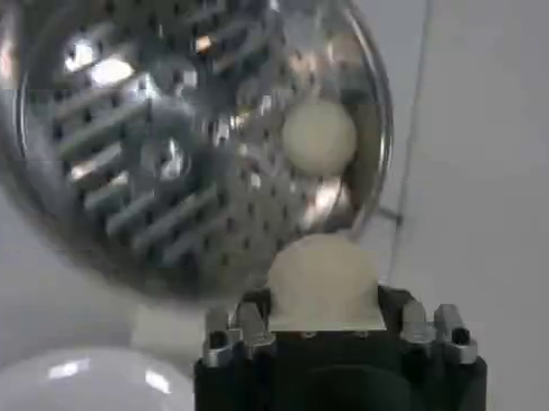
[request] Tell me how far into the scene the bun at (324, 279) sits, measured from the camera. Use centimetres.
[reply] 19.5
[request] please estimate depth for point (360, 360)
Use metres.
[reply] 0.115
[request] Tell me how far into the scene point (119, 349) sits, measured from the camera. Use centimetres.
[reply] 40.4
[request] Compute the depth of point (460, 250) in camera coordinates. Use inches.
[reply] 17.2
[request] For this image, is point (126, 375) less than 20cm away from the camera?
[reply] Nope
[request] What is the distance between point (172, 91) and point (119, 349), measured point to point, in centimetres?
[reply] 27.6
